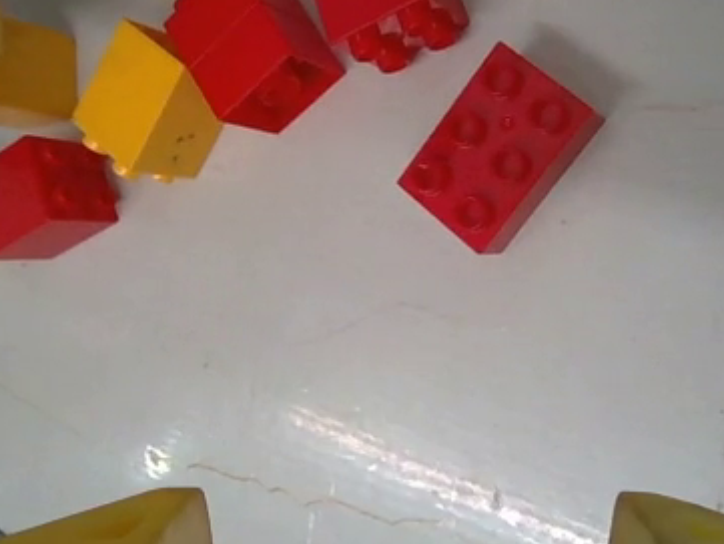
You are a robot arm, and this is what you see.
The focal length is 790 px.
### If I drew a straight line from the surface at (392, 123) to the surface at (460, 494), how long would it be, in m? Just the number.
0.113

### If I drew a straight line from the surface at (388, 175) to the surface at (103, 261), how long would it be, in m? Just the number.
0.121

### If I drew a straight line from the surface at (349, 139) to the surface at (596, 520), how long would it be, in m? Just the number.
0.133

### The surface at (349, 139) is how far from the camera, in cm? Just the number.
24.7

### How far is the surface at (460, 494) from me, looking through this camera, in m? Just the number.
0.233

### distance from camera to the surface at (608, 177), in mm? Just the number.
210

